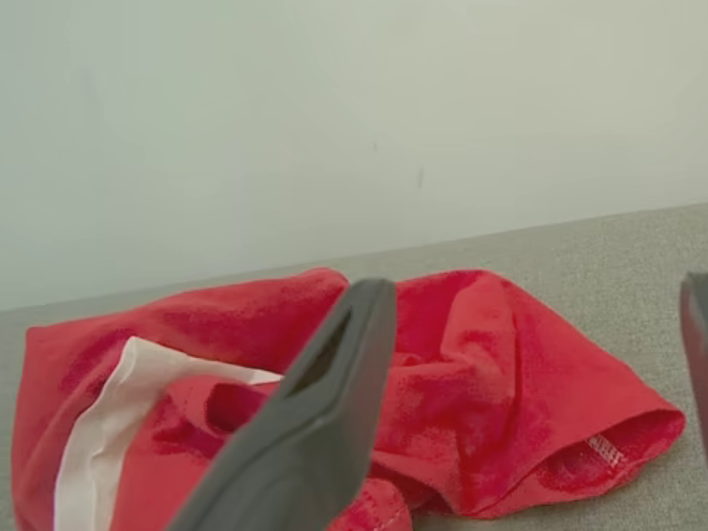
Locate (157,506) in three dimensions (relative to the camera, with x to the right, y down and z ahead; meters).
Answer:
(-0.052, 0.067, 0.226)

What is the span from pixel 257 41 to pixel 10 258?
0.35m

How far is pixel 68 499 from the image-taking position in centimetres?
23.0

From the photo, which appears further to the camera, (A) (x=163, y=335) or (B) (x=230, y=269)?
(B) (x=230, y=269)

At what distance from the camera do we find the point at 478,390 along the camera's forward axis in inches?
10.43

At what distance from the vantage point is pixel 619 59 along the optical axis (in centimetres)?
55.7

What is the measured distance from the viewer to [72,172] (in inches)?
29.15

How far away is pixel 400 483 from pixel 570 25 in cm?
43.5

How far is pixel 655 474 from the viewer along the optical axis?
0.26 m

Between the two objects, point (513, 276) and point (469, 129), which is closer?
point (513, 276)

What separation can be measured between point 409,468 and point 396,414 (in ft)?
0.06

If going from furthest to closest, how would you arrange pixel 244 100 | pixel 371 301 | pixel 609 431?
pixel 244 100 → pixel 609 431 → pixel 371 301

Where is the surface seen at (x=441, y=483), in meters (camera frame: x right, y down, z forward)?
(0.029, 0.072, 0.245)

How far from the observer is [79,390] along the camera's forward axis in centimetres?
24.0

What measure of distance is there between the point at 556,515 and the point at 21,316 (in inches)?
18.51

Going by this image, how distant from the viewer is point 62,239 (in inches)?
30.74

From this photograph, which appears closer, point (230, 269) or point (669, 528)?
point (669, 528)

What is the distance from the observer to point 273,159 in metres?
0.68

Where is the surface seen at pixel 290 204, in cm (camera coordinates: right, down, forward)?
(-5.4, -5.6, 70.0)

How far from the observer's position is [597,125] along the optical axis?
23.11 inches

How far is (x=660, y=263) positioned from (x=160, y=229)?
0.50 metres

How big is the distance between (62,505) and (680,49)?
20.43 inches

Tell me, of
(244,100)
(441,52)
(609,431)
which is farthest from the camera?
(244,100)
